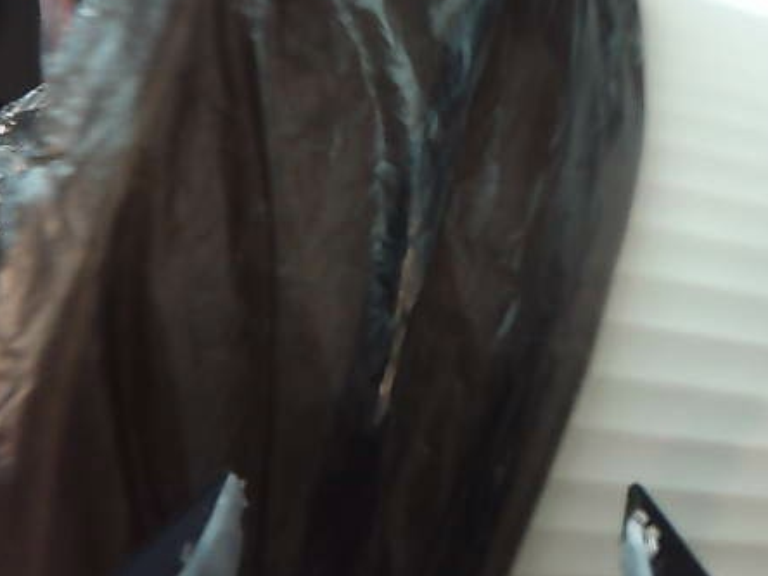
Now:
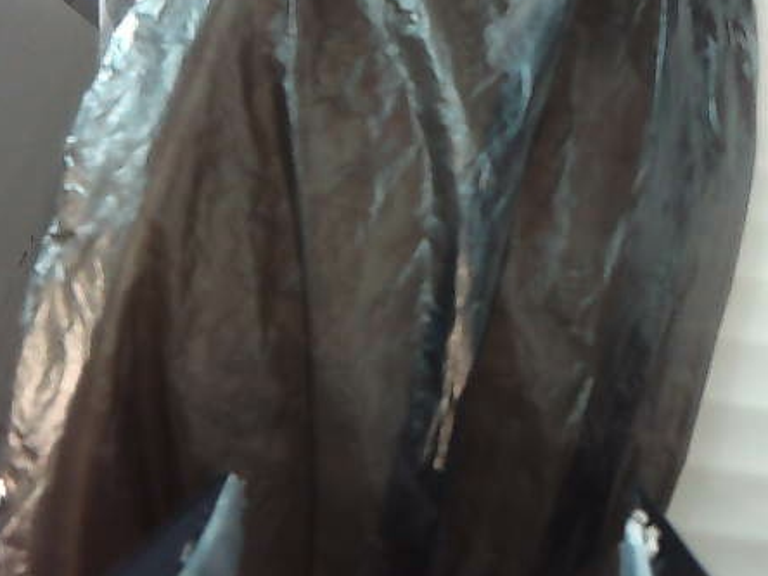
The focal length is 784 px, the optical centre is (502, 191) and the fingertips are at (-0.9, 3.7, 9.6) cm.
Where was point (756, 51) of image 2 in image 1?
[643, 46]
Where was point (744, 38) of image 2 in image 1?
[635, 37]
